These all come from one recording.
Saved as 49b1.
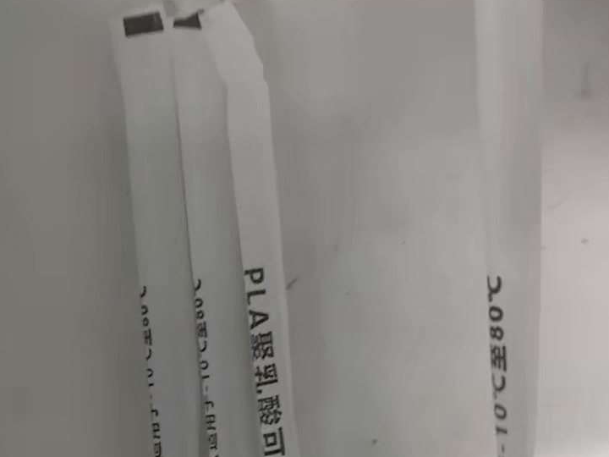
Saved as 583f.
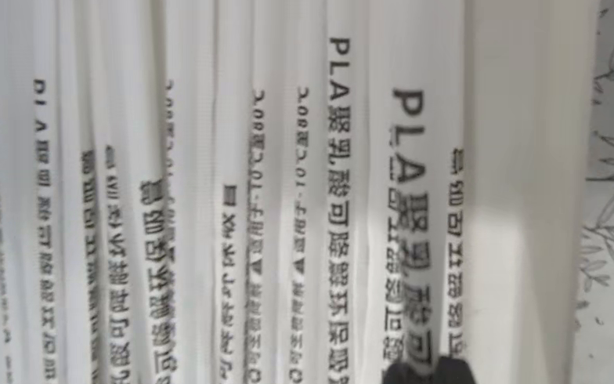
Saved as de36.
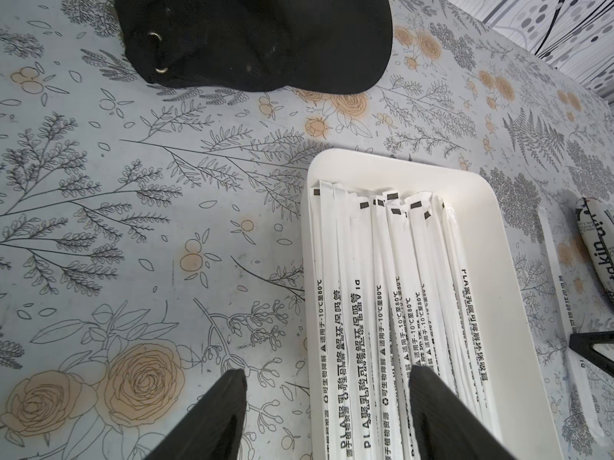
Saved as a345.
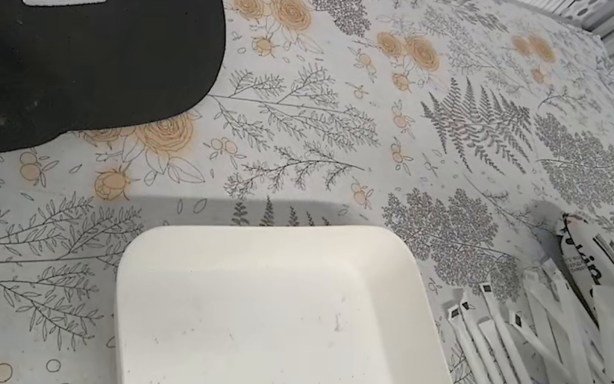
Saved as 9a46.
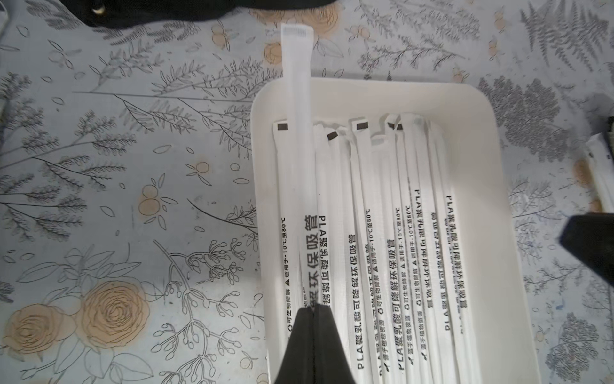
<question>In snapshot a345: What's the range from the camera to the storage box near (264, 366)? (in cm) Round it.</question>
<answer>28 cm</answer>
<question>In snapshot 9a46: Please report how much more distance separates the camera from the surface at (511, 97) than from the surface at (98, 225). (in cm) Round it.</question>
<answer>9 cm</answer>
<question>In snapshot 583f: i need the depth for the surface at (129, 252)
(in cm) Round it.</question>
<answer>16 cm</answer>
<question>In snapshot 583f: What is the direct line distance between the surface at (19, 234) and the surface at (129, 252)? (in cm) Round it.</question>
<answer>3 cm</answer>
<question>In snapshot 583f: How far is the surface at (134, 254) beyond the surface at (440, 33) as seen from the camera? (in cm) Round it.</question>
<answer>4 cm</answer>
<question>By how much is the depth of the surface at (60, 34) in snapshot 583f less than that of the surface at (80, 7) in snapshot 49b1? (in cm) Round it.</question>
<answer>2 cm</answer>
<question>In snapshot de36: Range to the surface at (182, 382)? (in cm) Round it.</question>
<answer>15 cm</answer>
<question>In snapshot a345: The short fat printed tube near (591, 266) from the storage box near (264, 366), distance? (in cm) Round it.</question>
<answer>30 cm</answer>
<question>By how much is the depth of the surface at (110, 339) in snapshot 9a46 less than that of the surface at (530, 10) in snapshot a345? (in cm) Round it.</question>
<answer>54 cm</answer>
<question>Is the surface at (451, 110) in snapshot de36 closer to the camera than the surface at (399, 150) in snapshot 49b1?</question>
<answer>nope</answer>
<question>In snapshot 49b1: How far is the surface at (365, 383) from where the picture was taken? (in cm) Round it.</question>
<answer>15 cm</answer>
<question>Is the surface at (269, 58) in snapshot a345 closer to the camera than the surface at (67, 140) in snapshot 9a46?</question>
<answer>nope</answer>
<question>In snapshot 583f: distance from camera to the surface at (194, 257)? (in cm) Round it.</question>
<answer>15 cm</answer>
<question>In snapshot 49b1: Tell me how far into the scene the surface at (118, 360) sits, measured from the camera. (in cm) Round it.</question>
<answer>16 cm</answer>
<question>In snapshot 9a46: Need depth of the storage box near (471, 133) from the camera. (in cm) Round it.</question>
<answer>18 cm</answer>
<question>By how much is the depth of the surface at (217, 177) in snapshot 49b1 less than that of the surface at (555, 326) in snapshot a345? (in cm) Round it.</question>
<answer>27 cm</answer>
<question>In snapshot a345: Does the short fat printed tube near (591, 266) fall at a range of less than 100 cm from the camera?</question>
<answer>yep</answer>
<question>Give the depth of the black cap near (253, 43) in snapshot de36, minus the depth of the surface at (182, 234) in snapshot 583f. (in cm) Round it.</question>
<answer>4 cm</answer>
